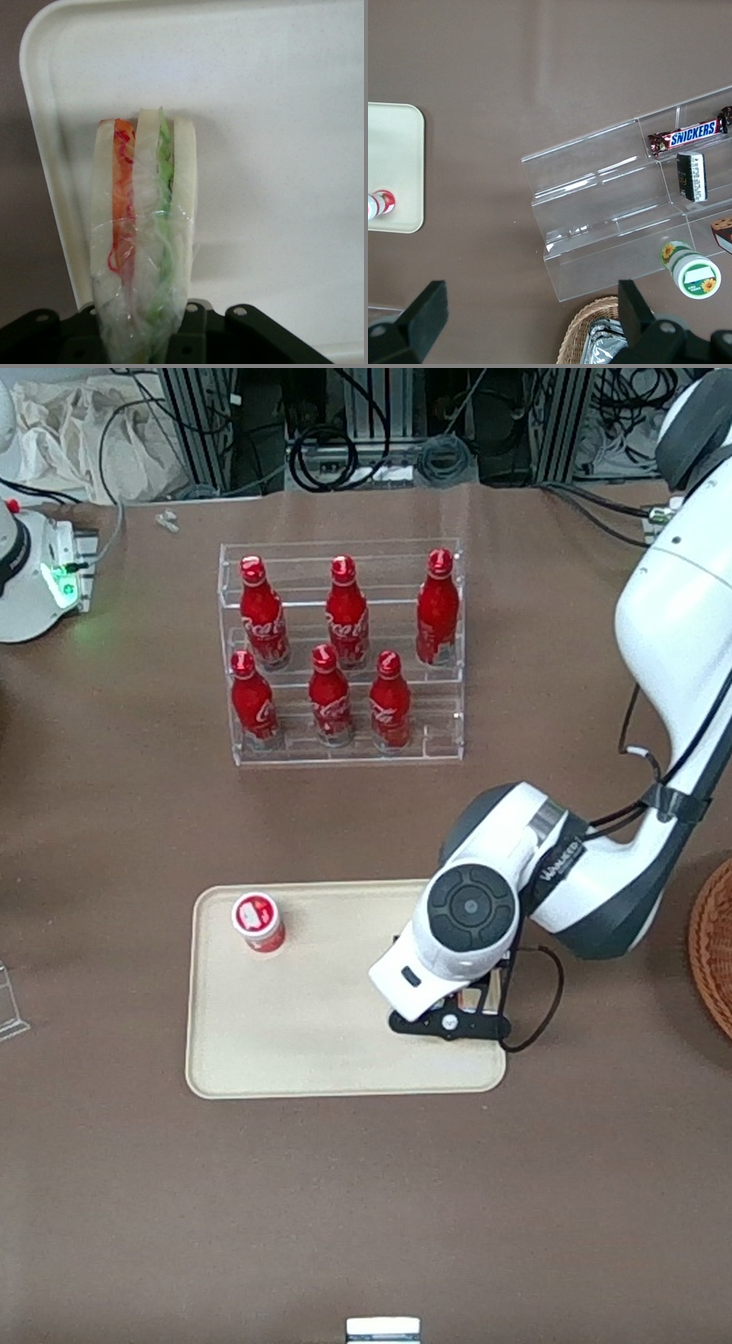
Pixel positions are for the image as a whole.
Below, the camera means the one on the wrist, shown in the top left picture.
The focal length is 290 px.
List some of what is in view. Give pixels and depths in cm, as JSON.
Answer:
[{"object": "sandwich", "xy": [144, 235], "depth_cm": 12.3}]

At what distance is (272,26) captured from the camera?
0.542 ft

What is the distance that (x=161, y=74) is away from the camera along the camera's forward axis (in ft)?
0.566

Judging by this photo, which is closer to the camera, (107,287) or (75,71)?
(107,287)

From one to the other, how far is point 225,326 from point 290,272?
0.115m

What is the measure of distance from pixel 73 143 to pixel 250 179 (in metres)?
0.114

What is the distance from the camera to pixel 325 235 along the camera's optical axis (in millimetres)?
200

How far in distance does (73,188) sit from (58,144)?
2.8 cm

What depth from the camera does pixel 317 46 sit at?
0.168 m

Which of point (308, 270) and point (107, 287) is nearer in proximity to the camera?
point (107, 287)

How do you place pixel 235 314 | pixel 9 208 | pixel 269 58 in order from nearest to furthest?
pixel 235 314, pixel 269 58, pixel 9 208

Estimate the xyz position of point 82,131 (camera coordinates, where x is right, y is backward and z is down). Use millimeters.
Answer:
(-60, -181, -31)

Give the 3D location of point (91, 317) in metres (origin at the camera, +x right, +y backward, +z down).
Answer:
(-0.034, -0.112, 0.051)

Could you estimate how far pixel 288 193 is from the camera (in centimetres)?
19.2

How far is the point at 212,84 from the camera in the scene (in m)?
0.174

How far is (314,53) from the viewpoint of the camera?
0.169 m

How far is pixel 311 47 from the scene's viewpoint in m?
0.168

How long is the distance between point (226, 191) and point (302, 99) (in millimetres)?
73
